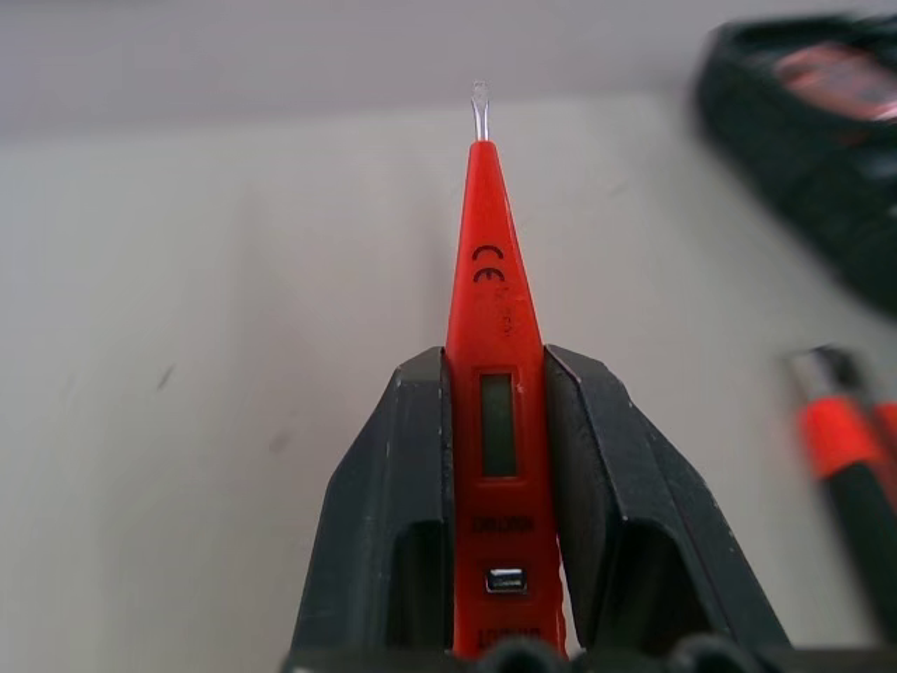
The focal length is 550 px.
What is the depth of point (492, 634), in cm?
7.7
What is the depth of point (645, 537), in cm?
6.0
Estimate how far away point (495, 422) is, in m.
0.08
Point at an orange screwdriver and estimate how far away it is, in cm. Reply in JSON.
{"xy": [491, 421], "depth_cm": 8.2}
